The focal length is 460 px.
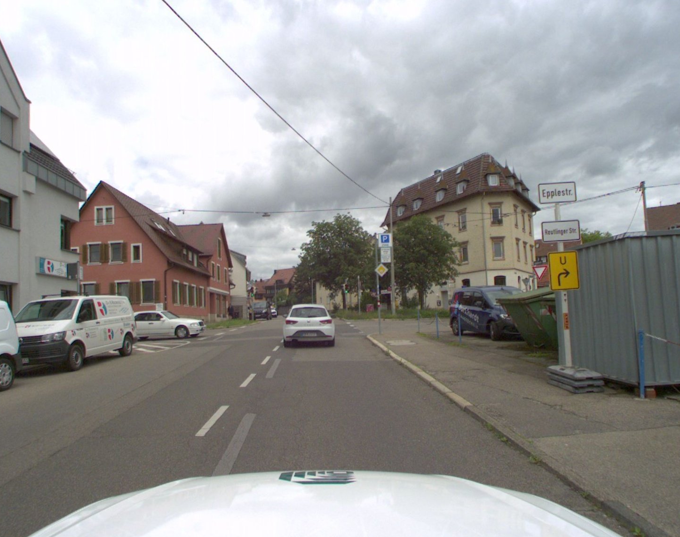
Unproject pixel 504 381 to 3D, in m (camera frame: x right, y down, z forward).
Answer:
(2.73, 1.88, 7.75)

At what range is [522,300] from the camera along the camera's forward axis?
37.5 ft

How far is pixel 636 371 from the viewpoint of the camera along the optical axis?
629cm

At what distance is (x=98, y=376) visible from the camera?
9793 millimetres

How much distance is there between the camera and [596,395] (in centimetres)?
644

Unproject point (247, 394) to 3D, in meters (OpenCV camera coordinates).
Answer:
(-1.55, 2.04, 7.30)

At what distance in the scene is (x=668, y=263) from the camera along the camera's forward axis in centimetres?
650

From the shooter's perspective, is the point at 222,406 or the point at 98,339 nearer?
the point at 222,406

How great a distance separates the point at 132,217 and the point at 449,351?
2590cm

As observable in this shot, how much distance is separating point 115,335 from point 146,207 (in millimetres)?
28014

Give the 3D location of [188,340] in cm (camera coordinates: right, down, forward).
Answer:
(-697, 324, 2025)

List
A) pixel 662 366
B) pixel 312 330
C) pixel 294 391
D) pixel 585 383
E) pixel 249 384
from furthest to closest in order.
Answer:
pixel 312 330 → pixel 249 384 → pixel 294 391 → pixel 585 383 → pixel 662 366

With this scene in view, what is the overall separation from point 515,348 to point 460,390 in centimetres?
531

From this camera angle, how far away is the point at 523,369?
348 inches

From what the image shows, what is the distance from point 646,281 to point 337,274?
1576 inches

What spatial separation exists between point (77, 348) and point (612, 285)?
38.2ft

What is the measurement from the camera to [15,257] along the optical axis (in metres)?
14.9

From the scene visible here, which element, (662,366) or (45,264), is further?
(45,264)

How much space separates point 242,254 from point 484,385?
189 ft

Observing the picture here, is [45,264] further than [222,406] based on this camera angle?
Yes

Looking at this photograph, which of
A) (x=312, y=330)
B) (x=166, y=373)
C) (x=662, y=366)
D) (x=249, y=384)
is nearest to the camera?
(x=662, y=366)

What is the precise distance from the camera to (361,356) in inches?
493

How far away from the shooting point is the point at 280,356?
12.6m
